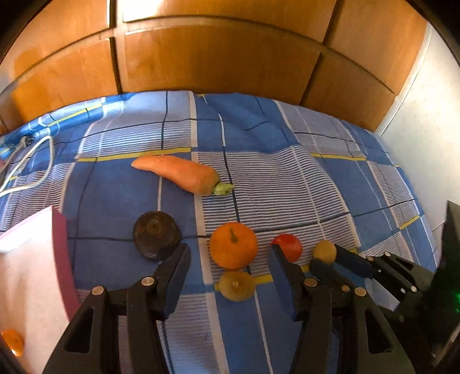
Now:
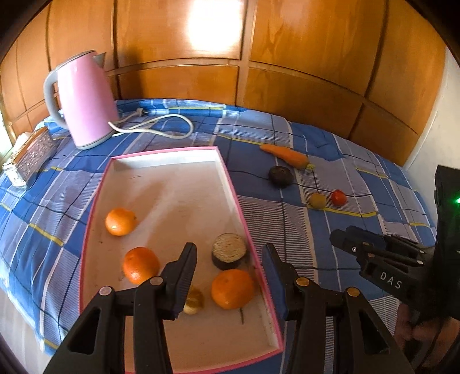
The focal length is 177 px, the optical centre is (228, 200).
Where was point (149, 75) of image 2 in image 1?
[21, 95]
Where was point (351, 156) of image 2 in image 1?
[309, 135]
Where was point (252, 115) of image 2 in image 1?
[140, 102]
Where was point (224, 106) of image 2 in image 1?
[103, 99]
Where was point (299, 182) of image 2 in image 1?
[201, 228]
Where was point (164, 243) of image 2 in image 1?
out of view
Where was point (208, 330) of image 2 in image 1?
out of view
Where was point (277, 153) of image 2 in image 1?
[159, 171]
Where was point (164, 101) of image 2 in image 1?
[39, 121]
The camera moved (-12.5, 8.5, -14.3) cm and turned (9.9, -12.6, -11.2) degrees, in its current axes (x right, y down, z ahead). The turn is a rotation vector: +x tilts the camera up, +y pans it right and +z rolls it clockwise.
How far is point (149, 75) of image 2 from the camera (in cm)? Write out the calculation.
Match in image 1: (21, 95)
Lens distortion: too large to triangulate
Estimated depth ~ 37.3 cm
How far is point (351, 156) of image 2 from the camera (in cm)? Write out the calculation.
Match in image 1: (309, 135)
Lens distortion: too large to triangulate
Estimated depth ~ 38.3 cm
